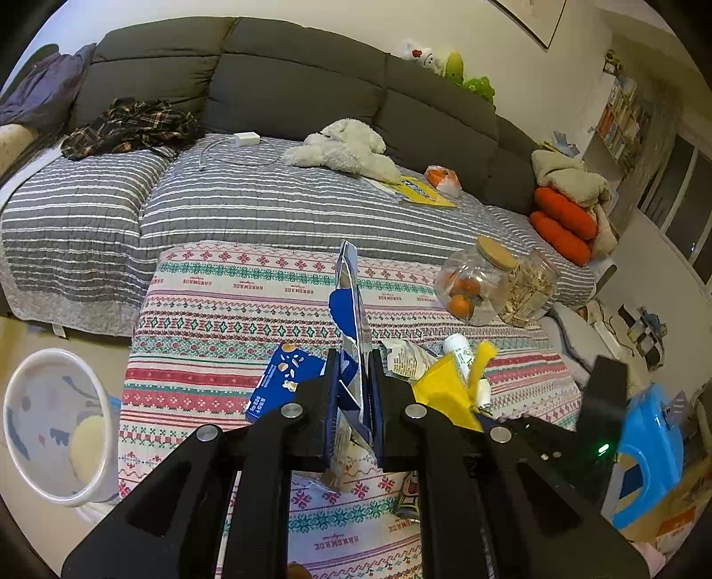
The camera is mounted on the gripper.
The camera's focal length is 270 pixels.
How much more depth does the grey sofa @ (289, 76) have than point (523, 260)? Reply in plain English. Answer "NOT_FOUND" if you can't see it. Answer: The grey sofa @ (289, 76) sits deeper in the scene than point (523, 260), by 16.5 centimeters.
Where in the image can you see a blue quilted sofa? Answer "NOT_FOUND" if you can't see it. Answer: NOT_FOUND
how far between point (404, 487) and point (233, 444)
Reply in plain English. Answer: From point (404, 487) to point (233, 444) it is 22.7 centimeters.
Find a patterned blanket. Give the pixel, then the depth in cm. Answer "NOT_FOUND" if you can't see it. Answer: (214, 312), 30.3 centimeters
